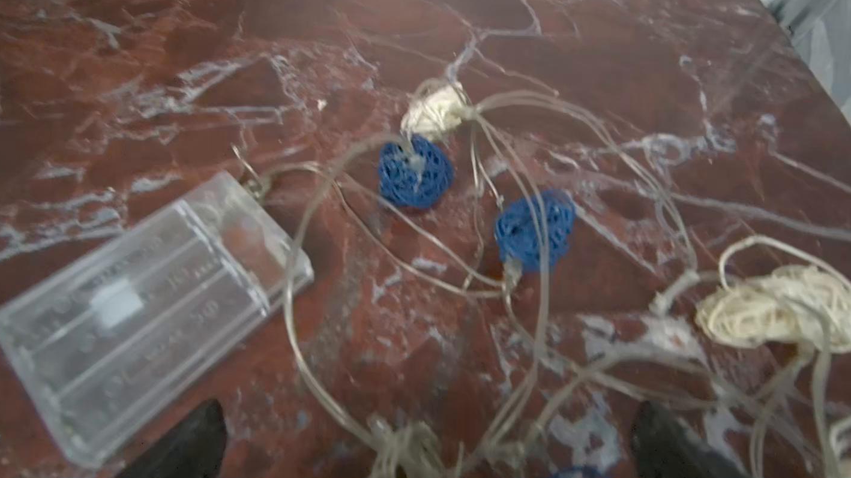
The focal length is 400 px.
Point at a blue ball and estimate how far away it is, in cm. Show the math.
Position in the image: (416, 177)
Opposite edges: (378, 168), (452, 174)
Size in pixels = √((452 - 378)² + (174 - 168)²) = 74 px
Actual size ≈ 3.2 cm
Depth = focal length · actual size / size in pixels = 400 · 3.2 / 74 = 17.3 cm
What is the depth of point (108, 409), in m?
0.115
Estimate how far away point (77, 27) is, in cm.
21.6
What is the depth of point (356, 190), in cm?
18.4
